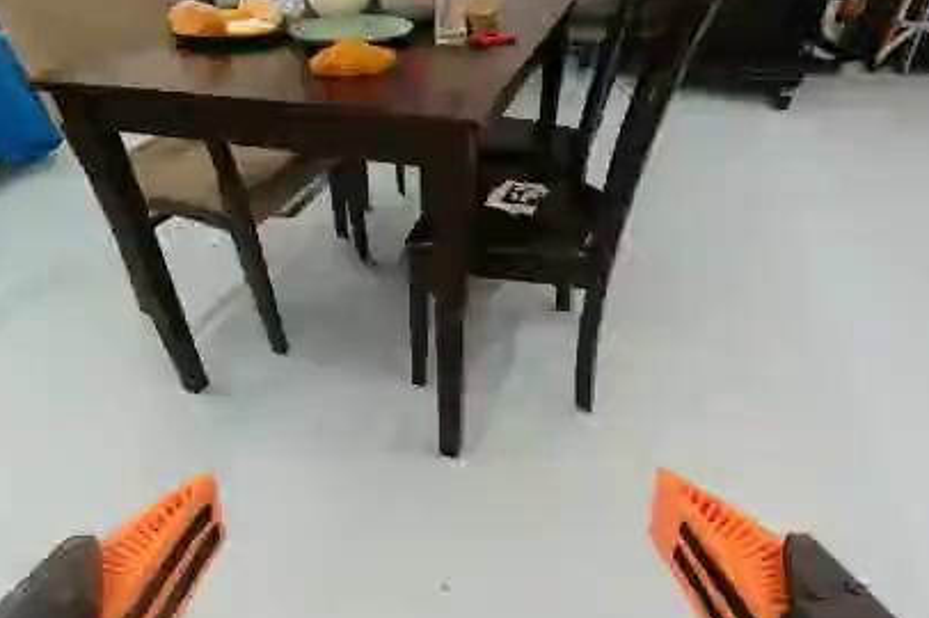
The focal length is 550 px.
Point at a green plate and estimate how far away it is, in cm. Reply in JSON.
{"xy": [305, 30], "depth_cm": 109.1}
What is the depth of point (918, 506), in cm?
108.3
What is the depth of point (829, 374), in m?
1.386
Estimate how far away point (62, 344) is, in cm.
149.4
